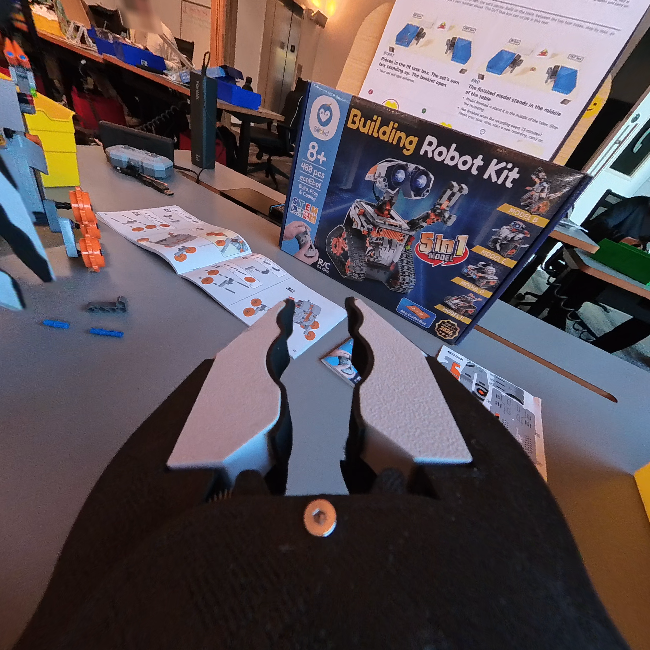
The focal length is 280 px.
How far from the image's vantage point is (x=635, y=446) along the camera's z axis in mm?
331

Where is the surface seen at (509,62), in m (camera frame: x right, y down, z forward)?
(0.234, -0.334, 0.353)

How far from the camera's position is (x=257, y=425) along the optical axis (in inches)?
2.80

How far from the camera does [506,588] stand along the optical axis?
4.2cm

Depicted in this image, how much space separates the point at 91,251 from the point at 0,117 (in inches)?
4.47

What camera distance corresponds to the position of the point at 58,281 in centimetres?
28.2

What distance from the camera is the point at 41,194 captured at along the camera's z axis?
0.267m

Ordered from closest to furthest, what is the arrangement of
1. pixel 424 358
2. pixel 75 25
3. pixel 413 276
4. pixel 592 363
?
pixel 424 358, pixel 413 276, pixel 592 363, pixel 75 25

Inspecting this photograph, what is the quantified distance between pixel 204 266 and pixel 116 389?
7.83 inches

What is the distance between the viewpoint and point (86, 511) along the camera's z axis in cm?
5.5

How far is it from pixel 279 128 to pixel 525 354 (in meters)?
3.182

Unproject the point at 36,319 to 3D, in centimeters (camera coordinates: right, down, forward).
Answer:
(-25.1, -0.4, 24.1)

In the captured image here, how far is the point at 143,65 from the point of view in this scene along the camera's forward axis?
83.58 inches

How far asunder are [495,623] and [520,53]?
1.766 feet

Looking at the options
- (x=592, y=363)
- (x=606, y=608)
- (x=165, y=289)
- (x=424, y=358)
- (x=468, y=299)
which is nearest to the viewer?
(x=424, y=358)

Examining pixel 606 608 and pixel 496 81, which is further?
pixel 496 81

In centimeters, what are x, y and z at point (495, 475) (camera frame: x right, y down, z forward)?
(3.7, 3.3, 6.0)

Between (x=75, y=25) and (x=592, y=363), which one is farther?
(x=75, y=25)

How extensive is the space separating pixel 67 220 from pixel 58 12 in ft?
13.053

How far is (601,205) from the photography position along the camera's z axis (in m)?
2.071

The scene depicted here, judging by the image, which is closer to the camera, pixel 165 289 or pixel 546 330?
pixel 165 289

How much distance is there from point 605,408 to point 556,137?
362 mm

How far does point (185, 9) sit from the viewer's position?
4.649 metres
